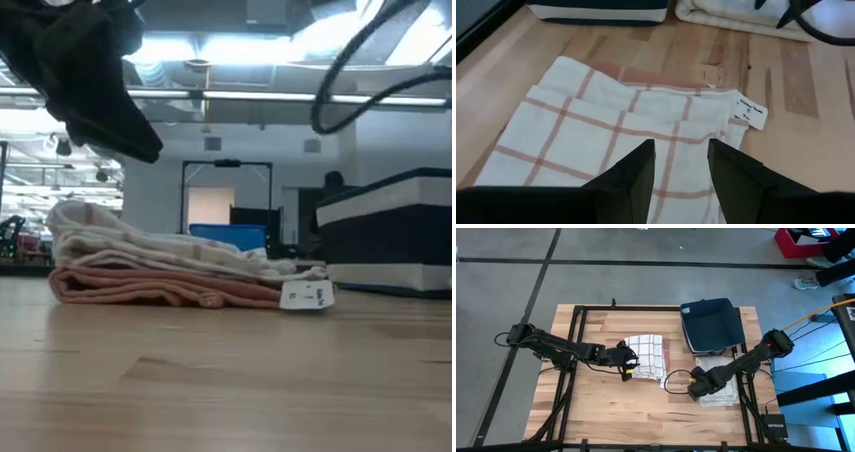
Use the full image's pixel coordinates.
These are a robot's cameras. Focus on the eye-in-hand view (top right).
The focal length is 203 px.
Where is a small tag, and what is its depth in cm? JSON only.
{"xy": [751, 114], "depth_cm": 26.6}
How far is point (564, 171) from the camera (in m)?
0.226
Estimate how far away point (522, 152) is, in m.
0.234
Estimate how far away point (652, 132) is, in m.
0.251
